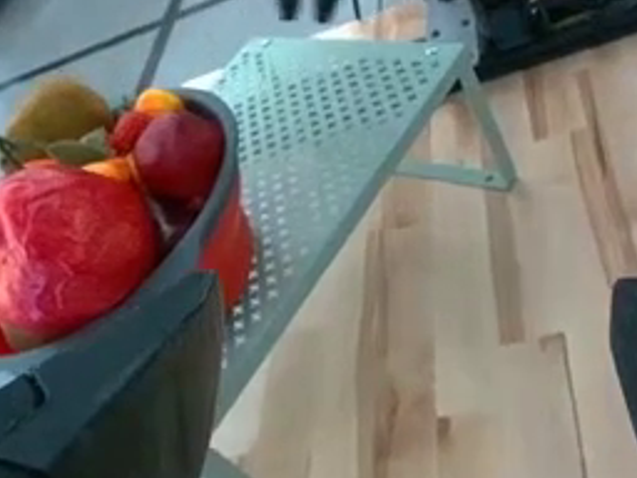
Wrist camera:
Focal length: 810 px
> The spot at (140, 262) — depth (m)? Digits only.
0.379
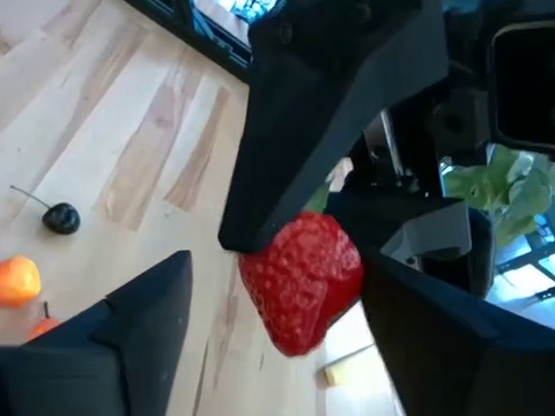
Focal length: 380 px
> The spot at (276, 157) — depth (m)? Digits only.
0.095
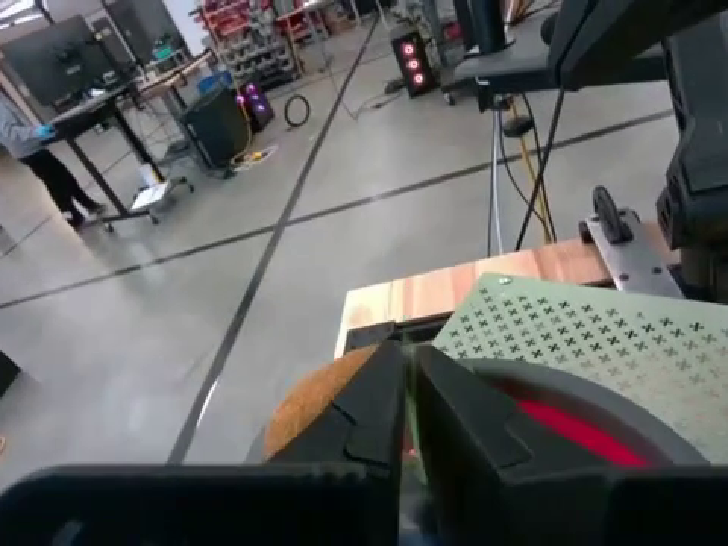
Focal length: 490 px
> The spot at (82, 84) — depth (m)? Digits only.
3.410
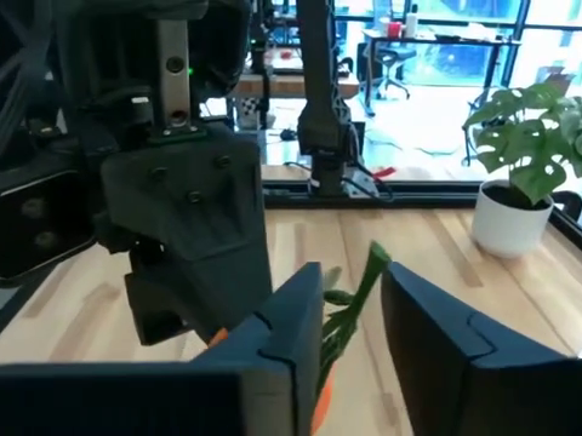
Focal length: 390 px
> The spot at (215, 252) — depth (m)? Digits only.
0.141
